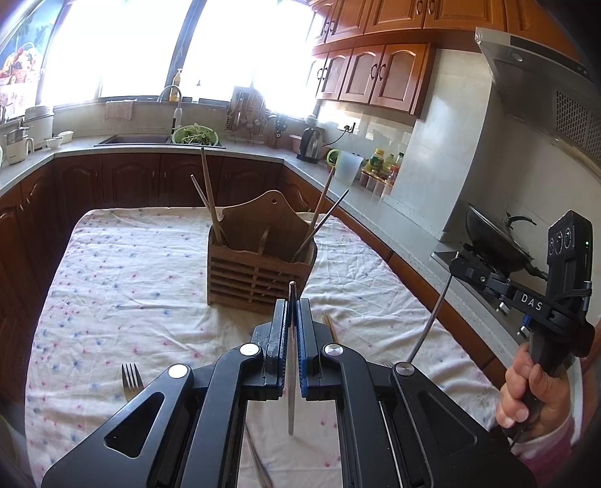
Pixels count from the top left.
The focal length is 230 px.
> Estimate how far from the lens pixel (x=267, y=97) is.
Somewhere near 150.6 cm.
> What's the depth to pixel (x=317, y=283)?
It's 47.3 cm away.
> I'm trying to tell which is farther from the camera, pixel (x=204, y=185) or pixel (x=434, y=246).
Pixel (x=204, y=185) is deeper.
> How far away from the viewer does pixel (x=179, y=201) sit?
That's 121.3 cm.
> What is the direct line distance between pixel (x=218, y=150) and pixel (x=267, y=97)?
73.5 cm
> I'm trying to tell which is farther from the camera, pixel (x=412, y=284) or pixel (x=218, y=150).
pixel (x=218, y=150)
